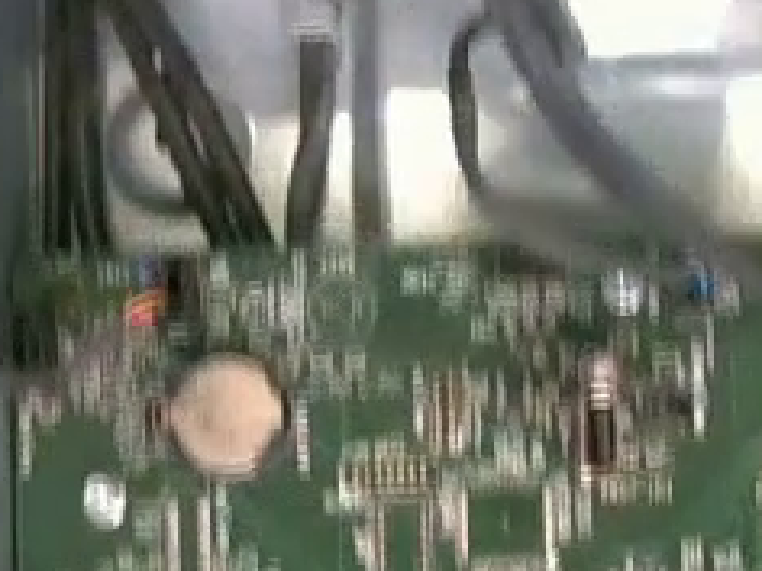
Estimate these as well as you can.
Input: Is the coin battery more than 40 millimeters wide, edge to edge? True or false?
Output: false
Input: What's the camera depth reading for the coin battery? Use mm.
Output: 225
